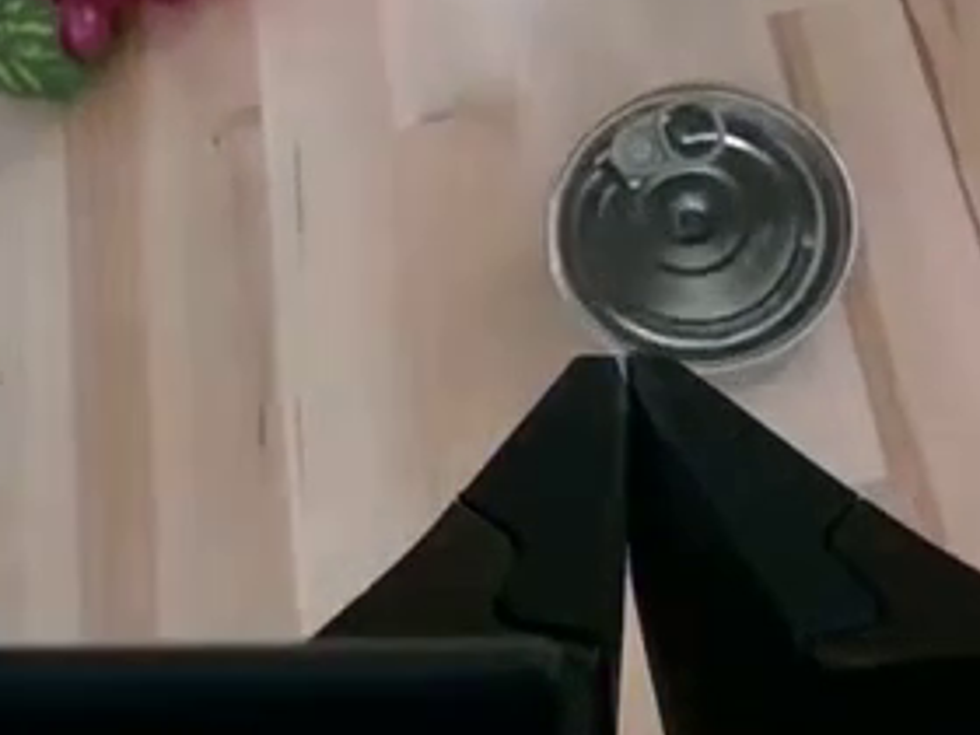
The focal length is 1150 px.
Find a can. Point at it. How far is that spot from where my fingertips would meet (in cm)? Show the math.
Where the fingertips would meet: at (643, 421), depth: about 10.9 cm
Can: at (705, 201), depth: about 32.0 cm
Ahead = object depth - fingertip depth = 32.0 - 10.9 = 21.1 cm
Right of the fingertips: about 3.8 cm
Down from the fingertips: about -2.6 cm
Total distance = sqrt(ahead^2 + right^2 + down^2) = sqrt(21.1^2 + 3.8^2 + (-2.6)^2) = 21.6 cm
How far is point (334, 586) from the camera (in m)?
0.34
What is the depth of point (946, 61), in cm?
36.7
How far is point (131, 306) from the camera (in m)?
0.39
